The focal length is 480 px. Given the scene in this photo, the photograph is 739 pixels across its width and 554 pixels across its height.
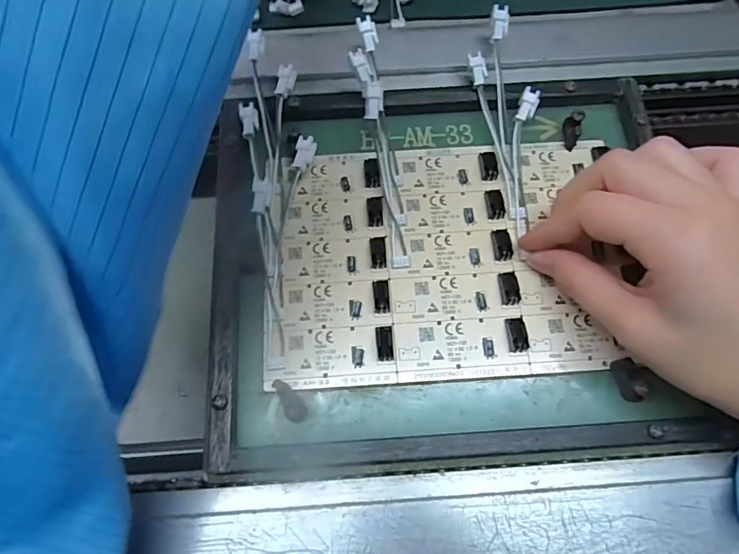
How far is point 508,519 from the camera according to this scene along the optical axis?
0.679 ft

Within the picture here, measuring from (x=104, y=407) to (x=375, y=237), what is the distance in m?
0.151

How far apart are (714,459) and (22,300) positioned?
0.274m

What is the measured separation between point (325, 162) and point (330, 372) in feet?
0.393

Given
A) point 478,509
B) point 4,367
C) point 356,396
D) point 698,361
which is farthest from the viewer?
point 356,396

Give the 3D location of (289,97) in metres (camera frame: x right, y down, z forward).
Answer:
(-0.046, -0.104, 0.279)

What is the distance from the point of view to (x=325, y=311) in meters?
0.248

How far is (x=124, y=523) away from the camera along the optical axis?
167 millimetres

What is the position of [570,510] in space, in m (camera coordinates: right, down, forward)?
(0.087, 0.101, 0.208)

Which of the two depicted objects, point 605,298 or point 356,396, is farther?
point 356,396

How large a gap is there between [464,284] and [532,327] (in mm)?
40

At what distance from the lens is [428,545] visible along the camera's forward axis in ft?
0.666

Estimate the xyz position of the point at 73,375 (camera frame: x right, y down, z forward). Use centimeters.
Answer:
(-8.4, 2.8, 13.7)

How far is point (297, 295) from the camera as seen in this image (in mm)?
251

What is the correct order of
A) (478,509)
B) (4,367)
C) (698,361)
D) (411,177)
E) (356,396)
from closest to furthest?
(4,367)
(698,361)
(478,509)
(356,396)
(411,177)

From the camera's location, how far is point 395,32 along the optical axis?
0.993 ft

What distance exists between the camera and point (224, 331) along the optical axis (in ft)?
0.778

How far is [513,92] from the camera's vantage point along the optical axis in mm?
281

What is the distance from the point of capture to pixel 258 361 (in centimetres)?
23.9

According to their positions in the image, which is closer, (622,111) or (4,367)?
(4,367)

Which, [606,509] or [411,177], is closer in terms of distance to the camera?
[606,509]

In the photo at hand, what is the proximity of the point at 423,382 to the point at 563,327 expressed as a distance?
77 mm

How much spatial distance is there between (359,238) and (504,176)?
0.290 ft
